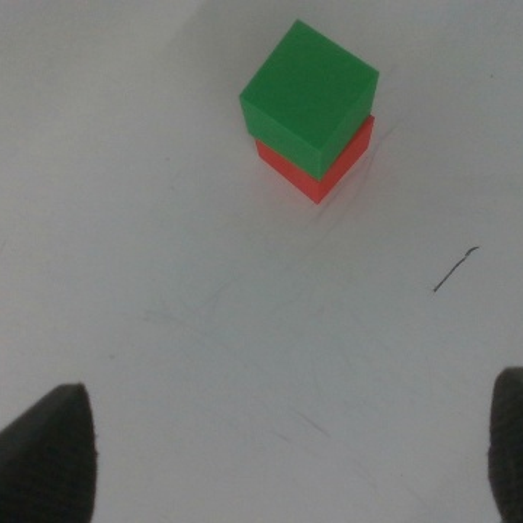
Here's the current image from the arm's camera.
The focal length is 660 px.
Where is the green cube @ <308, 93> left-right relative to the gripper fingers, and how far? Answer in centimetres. 1.2cm to the right
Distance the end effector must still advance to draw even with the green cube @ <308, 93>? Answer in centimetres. 21.9cm
